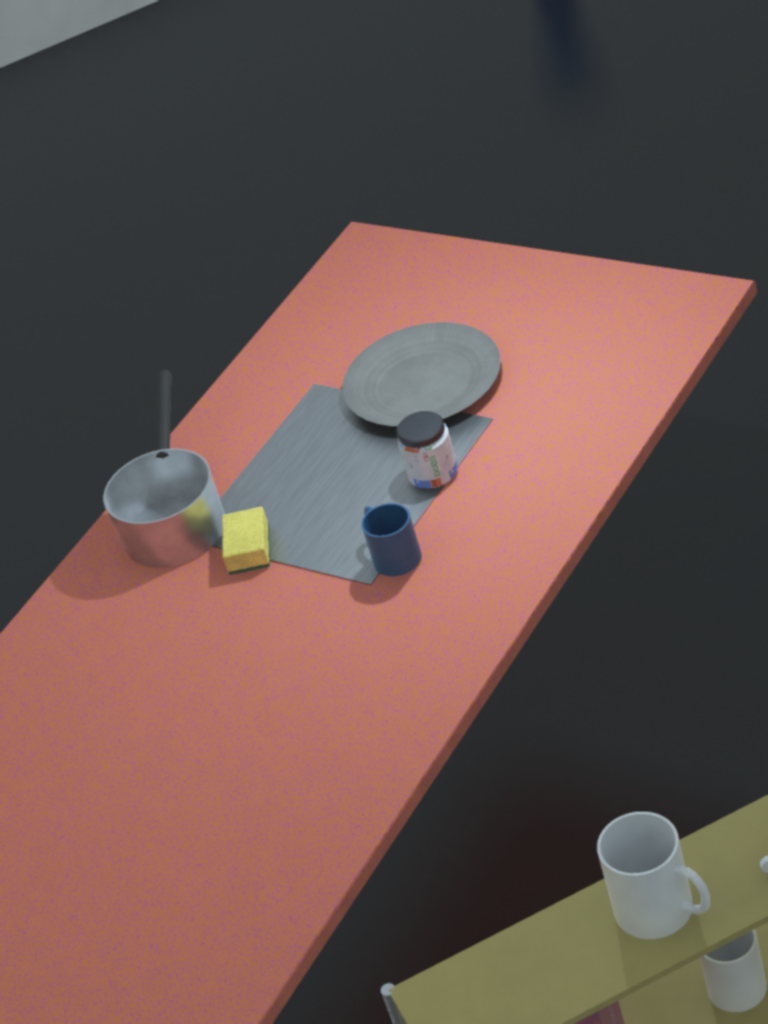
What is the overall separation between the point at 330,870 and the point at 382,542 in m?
0.550

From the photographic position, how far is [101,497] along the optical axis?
496.4cm

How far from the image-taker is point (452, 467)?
11.685 feet

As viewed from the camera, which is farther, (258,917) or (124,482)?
(124,482)

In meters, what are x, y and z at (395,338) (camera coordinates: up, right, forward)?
(0.284, 0.019, 3.842)

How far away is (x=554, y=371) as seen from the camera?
3.719 meters

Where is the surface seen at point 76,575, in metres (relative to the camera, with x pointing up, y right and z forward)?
(-0.098, -0.475, 3.616)

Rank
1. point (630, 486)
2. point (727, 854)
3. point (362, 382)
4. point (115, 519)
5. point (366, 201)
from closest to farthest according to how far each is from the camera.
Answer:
point (727, 854), point (115, 519), point (362, 382), point (630, 486), point (366, 201)

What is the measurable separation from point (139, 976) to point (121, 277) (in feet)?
9.318

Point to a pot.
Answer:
[165, 499]

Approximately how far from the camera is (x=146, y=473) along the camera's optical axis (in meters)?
3.658

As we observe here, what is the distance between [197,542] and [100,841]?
0.560 m

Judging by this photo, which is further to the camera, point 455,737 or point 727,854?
point 455,737

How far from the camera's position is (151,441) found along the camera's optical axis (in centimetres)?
506.9

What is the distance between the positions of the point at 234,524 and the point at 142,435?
1.578 meters

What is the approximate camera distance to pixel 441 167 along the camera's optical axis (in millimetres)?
5608

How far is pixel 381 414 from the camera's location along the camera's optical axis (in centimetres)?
371.4

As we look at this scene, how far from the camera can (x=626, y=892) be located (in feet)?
8.408

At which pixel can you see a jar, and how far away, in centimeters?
[426, 449], 351.6 centimeters
